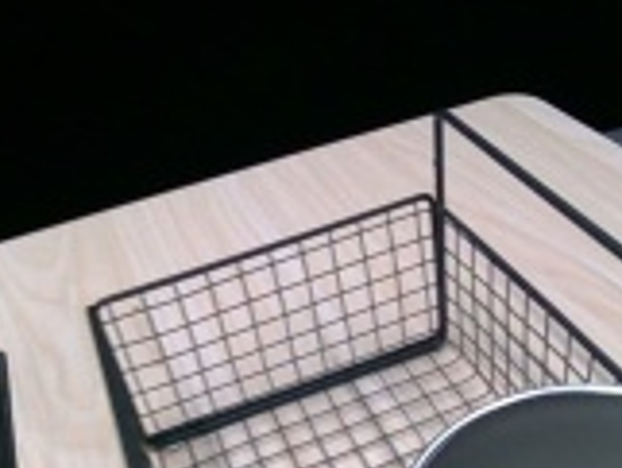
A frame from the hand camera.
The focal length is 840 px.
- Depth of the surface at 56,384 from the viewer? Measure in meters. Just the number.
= 0.404
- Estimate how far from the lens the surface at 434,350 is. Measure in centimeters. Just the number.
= 38.5
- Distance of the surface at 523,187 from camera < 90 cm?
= yep
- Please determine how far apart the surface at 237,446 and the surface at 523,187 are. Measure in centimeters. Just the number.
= 24.7
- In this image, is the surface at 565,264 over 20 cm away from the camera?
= yep
